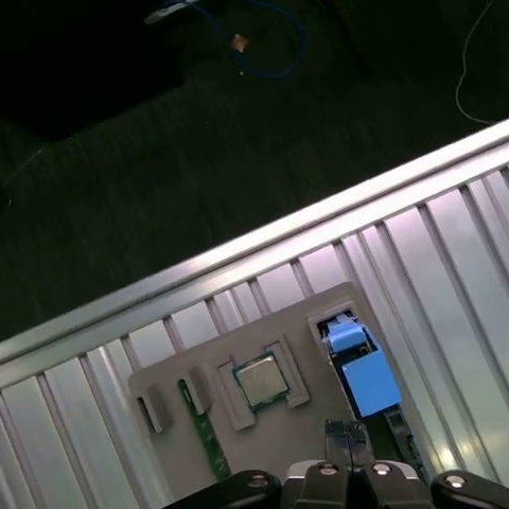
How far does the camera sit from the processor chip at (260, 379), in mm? Around 332 millimetres.
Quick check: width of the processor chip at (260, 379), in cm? Around 3.5 centimetres.
